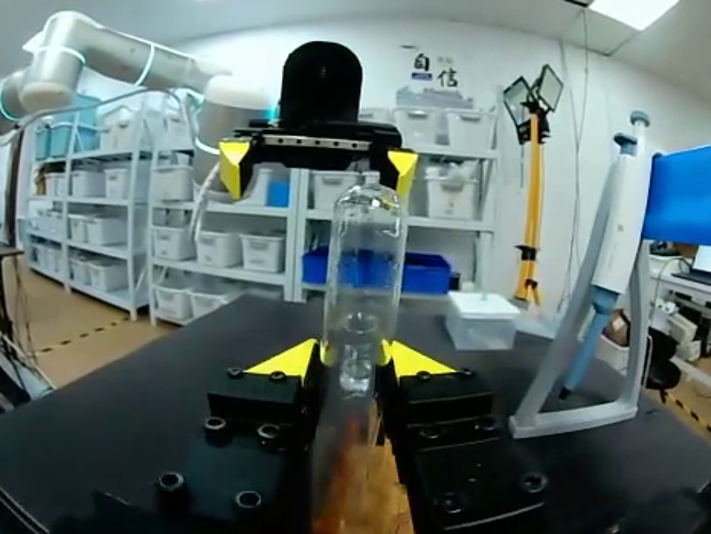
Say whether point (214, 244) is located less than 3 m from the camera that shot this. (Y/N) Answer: Y.
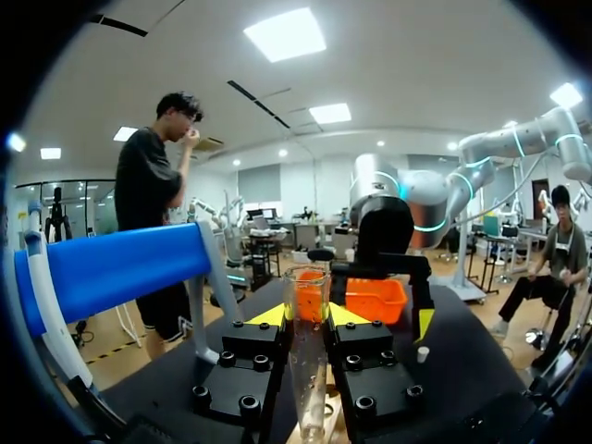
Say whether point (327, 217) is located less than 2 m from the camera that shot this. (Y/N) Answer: N.
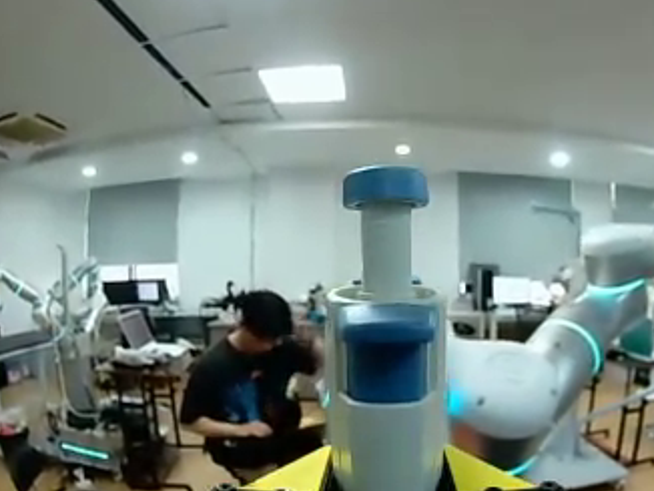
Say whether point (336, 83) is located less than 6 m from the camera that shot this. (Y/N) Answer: Y.
